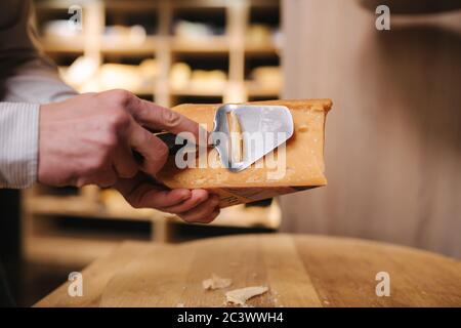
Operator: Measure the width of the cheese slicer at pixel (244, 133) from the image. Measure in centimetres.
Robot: I'd put it at 7.6 centimetres.
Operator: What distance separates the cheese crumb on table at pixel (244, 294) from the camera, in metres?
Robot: That's 0.877 metres.
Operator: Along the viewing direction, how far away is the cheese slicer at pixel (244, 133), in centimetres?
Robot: Its depth is about 82.7 centimetres.
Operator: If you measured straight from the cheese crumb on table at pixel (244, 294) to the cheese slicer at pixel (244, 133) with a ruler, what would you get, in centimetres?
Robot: Somewhere around 20.9 centimetres.
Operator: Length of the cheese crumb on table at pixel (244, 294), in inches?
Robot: That's around 2.2 inches.
